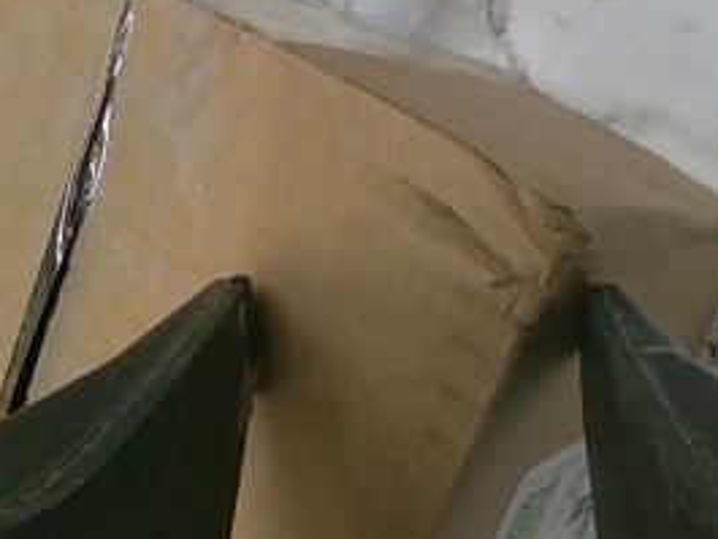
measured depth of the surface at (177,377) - 0.111 m
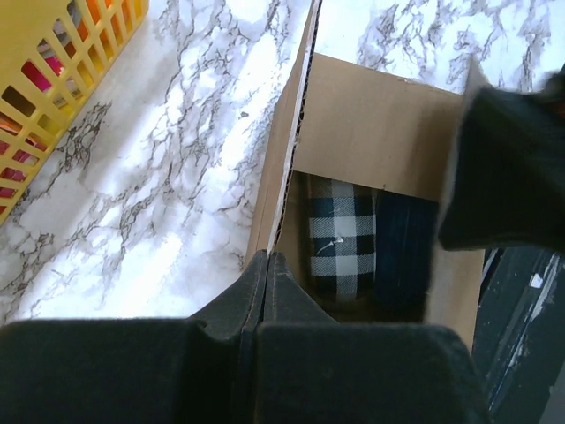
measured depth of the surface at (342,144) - 0.236 m
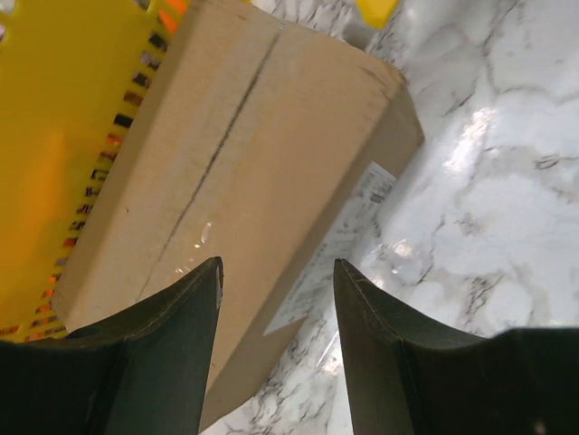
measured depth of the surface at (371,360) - 0.079 m
